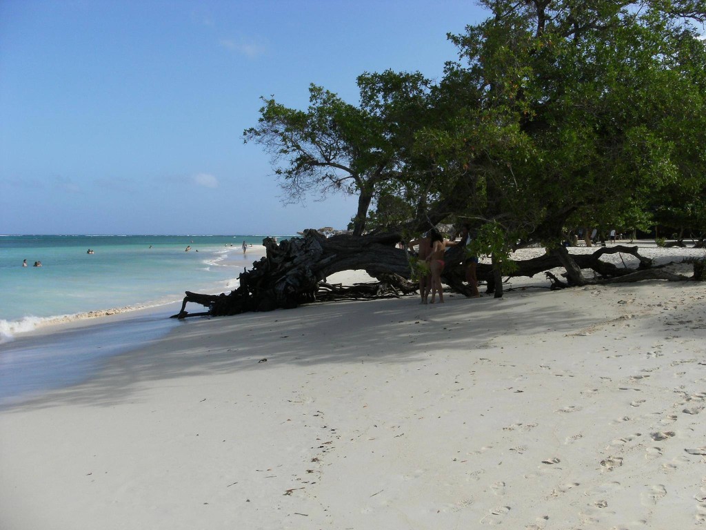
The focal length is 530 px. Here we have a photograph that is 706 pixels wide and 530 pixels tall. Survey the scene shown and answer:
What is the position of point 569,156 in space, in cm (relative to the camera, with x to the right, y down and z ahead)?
(295, -147, 717)

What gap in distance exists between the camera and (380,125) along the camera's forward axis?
10.8 m

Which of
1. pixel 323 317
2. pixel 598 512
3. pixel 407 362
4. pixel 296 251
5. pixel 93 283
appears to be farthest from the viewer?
pixel 93 283

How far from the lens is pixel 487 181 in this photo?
30.7ft

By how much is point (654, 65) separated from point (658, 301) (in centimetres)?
348

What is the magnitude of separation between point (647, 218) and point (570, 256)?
5.51 ft

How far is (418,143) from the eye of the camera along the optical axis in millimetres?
7645

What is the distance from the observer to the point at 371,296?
1355 centimetres

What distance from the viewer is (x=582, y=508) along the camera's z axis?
2.74m

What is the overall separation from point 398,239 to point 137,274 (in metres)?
19.4

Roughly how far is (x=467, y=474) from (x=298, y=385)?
2.49 m

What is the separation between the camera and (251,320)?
35.8 feet

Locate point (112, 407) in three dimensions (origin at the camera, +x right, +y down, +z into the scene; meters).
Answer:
(-2.36, 1.40, 5.17)

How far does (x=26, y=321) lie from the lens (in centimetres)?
1288

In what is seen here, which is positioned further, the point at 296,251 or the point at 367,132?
the point at 296,251

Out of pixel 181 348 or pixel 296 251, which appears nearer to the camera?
pixel 181 348

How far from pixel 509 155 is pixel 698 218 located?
173 inches

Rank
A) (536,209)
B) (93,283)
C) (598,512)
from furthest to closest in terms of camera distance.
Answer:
(93,283), (536,209), (598,512)

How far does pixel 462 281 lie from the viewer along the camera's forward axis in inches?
476

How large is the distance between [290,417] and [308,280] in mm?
8306

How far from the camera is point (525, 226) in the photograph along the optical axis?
8.39 metres

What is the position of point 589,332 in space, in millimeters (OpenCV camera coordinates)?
(2893, 823, 6461)
